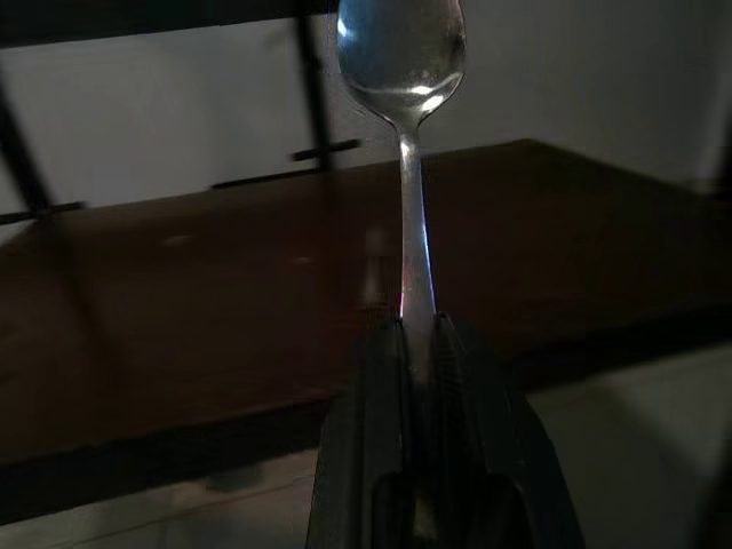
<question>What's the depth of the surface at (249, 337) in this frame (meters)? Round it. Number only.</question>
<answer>0.37</answer>
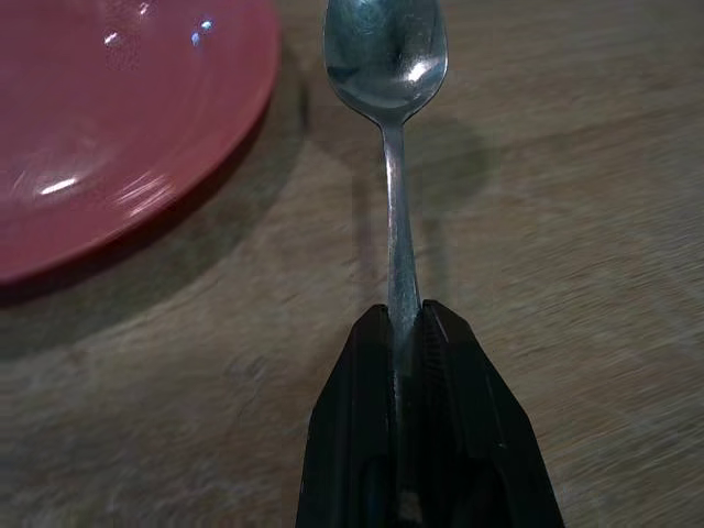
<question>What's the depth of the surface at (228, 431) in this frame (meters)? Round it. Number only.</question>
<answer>0.10</answer>
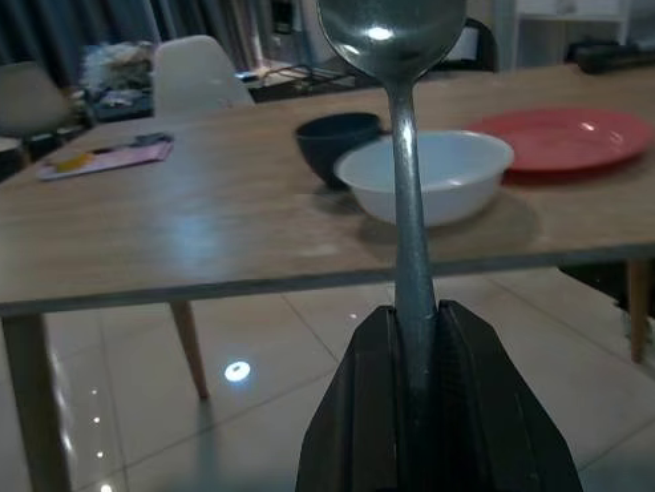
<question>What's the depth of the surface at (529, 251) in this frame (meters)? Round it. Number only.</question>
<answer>0.38</answer>
